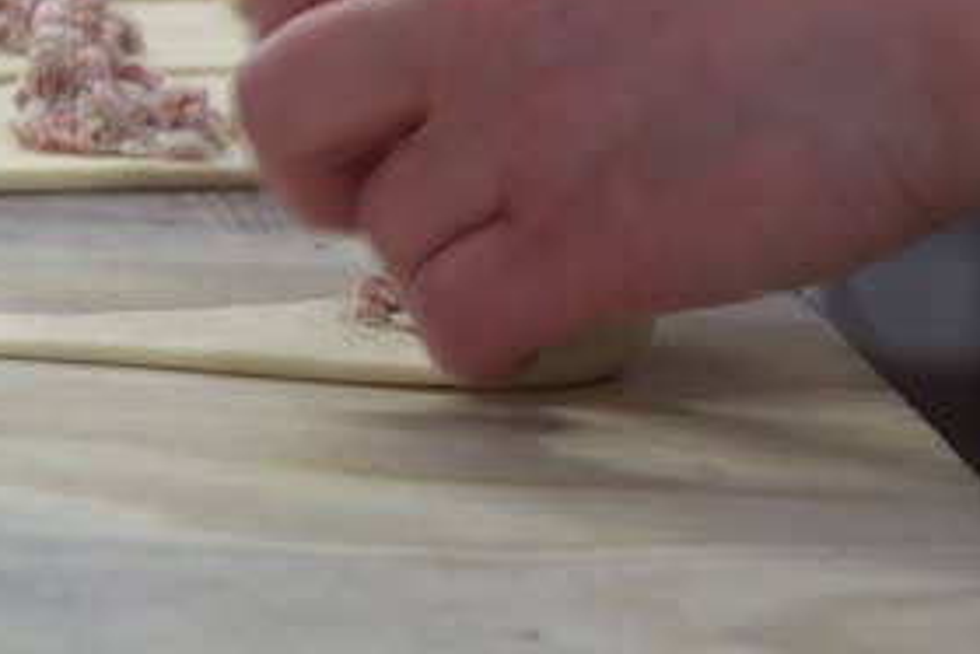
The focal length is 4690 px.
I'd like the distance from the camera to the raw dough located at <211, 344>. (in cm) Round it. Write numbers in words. seventy centimetres
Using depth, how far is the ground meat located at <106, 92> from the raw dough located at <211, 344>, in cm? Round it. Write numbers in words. eleven centimetres
